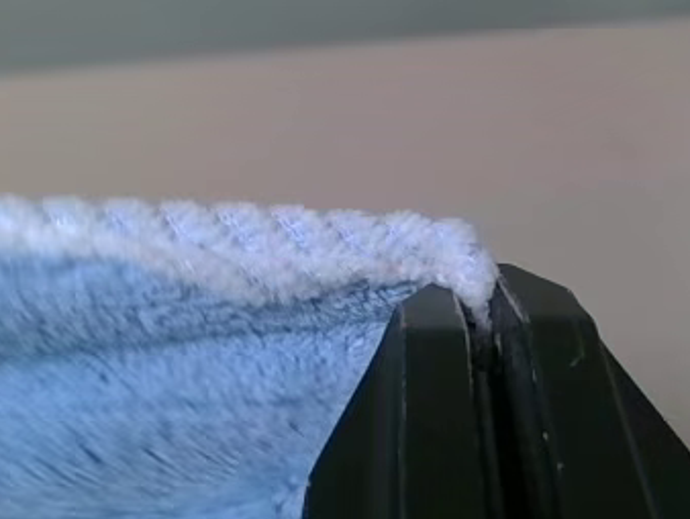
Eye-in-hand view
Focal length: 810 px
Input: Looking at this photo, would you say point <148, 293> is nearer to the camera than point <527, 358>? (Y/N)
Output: N.
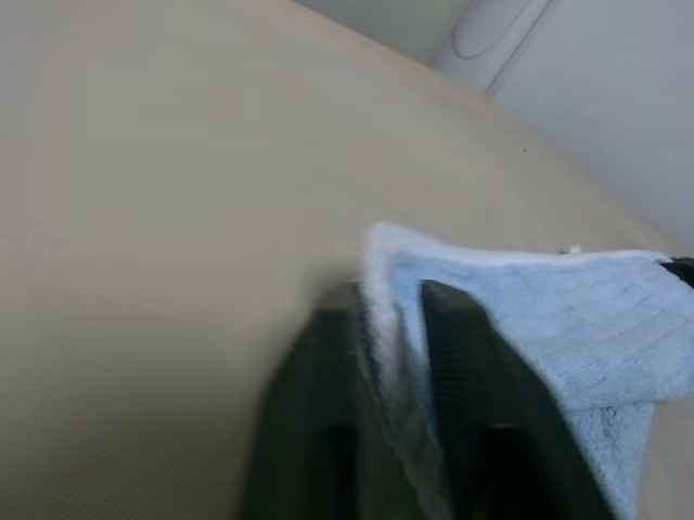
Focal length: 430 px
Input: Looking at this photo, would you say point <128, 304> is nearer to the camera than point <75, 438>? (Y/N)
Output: N.
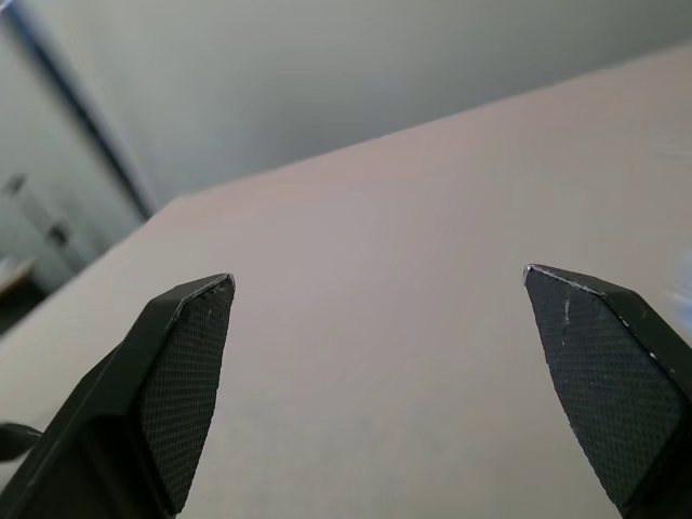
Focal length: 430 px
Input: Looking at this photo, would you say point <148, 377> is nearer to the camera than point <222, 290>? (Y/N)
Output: Y.
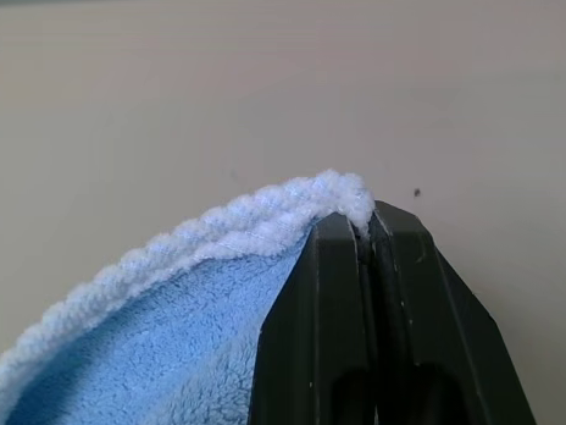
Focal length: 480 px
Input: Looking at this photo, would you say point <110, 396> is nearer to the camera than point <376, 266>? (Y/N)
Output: N.
